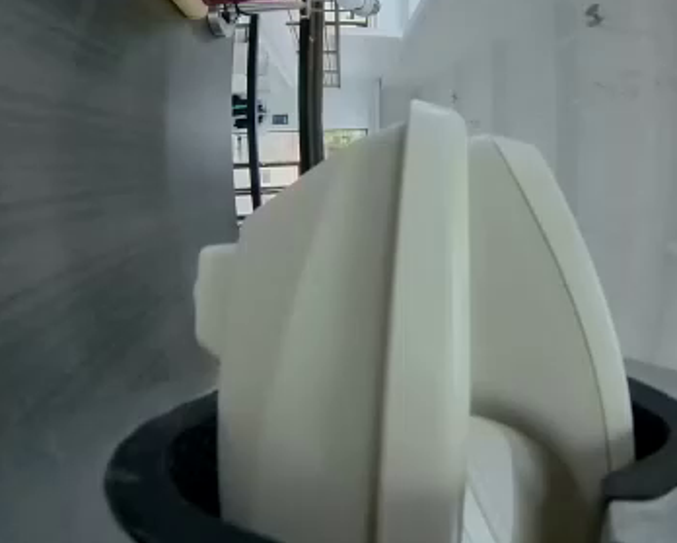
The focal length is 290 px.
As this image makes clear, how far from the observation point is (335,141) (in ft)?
28.097

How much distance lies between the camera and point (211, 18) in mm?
624

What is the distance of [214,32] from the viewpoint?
67.4 cm

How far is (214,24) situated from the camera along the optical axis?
645 mm

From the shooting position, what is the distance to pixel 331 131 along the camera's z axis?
27.576 ft

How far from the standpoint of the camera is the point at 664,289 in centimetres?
164.7

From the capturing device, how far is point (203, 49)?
0.663 meters

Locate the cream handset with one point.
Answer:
[382,308]

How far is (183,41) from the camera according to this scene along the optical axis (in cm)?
55.0
